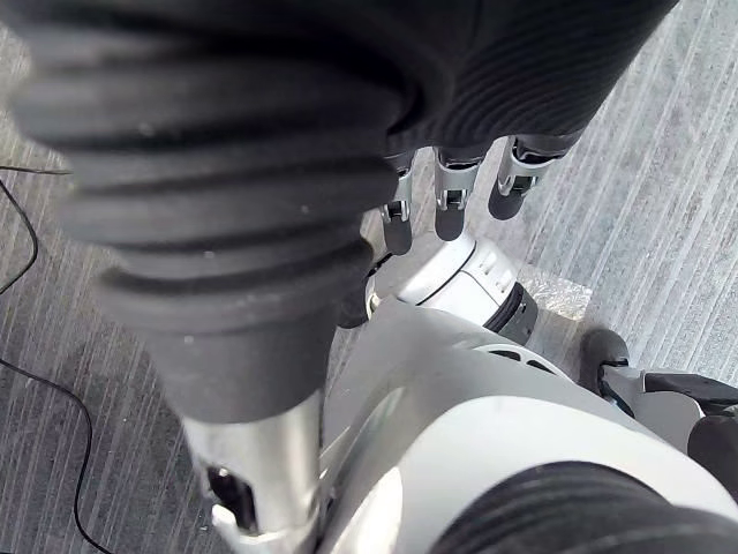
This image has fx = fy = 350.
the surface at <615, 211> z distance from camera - 533mm
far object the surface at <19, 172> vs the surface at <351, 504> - The surface at <19, 172>
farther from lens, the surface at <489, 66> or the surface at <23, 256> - The surface at <23, 256>
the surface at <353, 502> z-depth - 70mm
